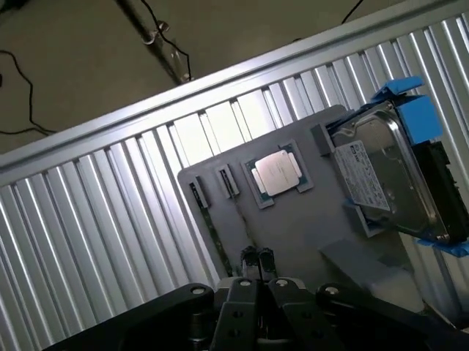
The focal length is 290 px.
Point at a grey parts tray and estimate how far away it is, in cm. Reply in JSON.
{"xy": [293, 233], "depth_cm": 32.4}
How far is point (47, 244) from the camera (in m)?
0.339
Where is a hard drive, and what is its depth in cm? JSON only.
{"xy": [382, 176], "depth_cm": 21.9}
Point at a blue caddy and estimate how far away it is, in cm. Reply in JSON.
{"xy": [418, 109], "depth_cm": 17.3}
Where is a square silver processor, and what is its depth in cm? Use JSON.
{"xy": [278, 176], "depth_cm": 31.2}
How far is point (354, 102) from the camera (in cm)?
33.4
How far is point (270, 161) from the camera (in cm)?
31.2
